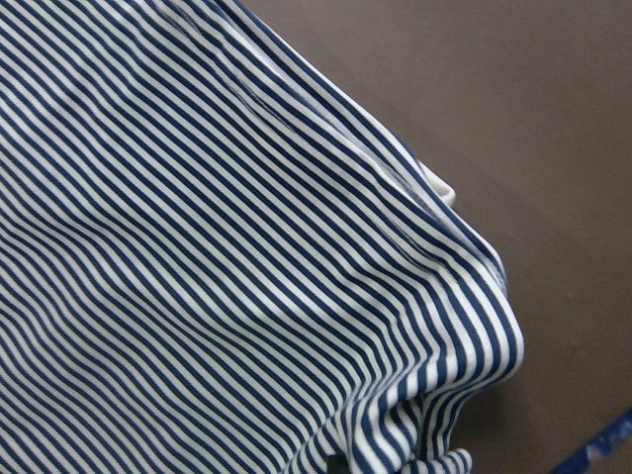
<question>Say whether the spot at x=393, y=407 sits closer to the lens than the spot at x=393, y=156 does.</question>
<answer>yes</answer>
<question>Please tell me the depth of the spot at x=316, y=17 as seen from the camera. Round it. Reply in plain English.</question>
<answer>The distance between the lens and the spot at x=316, y=17 is 9 inches.</answer>
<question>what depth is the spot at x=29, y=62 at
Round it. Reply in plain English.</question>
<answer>The spot at x=29, y=62 sits 9 inches from the camera.</answer>
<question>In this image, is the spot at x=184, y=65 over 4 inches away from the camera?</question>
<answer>yes</answer>
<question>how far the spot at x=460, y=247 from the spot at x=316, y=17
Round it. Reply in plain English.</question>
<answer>A string stretched from the spot at x=460, y=247 to the spot at x=316, y=17 would measure 5 inches.</answer>
